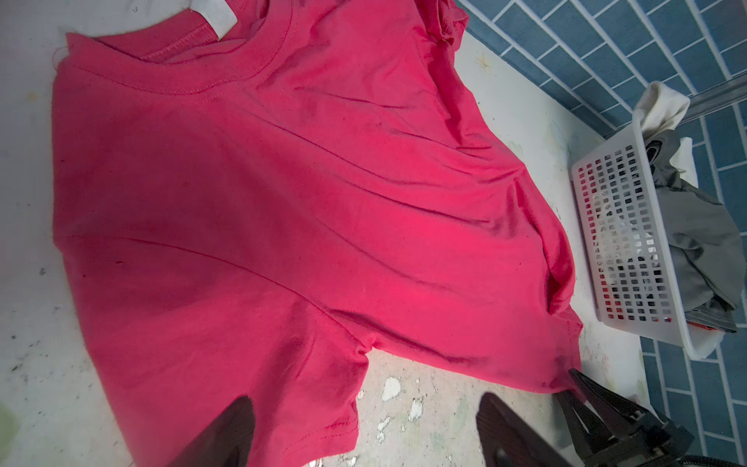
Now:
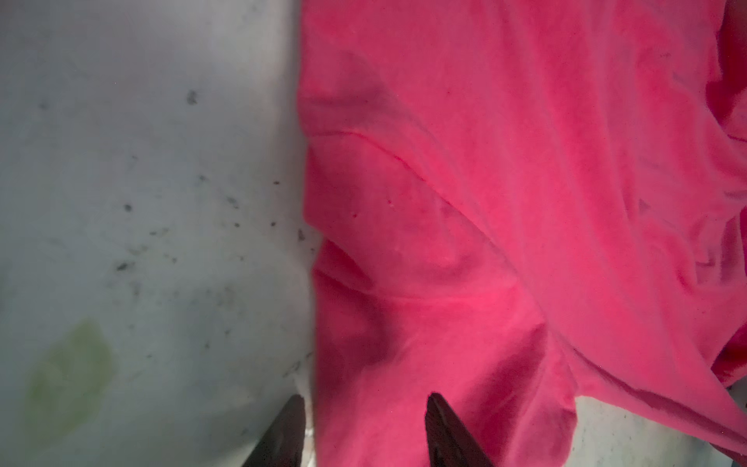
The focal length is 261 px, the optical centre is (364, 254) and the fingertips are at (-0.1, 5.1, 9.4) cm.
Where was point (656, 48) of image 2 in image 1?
[373, 121]
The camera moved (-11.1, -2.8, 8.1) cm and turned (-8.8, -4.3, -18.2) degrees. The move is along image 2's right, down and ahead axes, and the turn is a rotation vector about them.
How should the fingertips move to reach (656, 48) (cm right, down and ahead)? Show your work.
In image 1: (373, 121)
Lens distortion: small
Without the rotation = (373, 121) rotated by (8.8, 4.3, 18.2) degrees = (447, 79)
Parallax in x = 447 - 656 = -209 px
Pixels from centre = 447 - 364 = 83 px
Depth = (focal length * move right - pixels from centre * move ahead) / parallax = (261 * (-11.1) - 83 * 8.1) / (-209) = (-2897.1 - 672.3) / (-209) = -3569.4 / (-209) = 17.1 cm
Right of the camera ≈ 19.1 cm
Down from the camera ≈ -12.6 cm
From the fingertips = (right, down, depth) - fingertips = (19.1, -12.6, 17.1) - (-0.1, 5.1, 9.4) = (19.2, -17.7, 7.7) cm
Would the fingertips close on that exact spot? no
